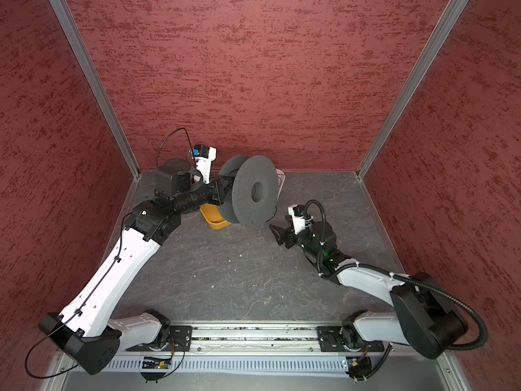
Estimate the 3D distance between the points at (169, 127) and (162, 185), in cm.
68.1
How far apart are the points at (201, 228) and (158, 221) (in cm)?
58.6
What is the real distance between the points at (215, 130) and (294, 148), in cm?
38.9
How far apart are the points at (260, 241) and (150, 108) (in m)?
0.731
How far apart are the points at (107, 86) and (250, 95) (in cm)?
56.7
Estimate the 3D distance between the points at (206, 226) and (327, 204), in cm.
57.2
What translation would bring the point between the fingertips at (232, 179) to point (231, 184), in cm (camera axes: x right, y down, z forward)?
-0.5, 1.5, -1.5
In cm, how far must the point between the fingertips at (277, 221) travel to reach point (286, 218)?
3.9
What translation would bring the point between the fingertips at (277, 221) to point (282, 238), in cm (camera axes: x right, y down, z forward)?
0.1, 4.8, -8.6
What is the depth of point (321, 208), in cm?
61.6
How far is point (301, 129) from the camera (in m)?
1.064
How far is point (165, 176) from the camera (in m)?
0.453
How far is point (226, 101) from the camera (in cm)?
95.9
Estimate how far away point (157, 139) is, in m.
1.120
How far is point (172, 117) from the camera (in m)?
1.024
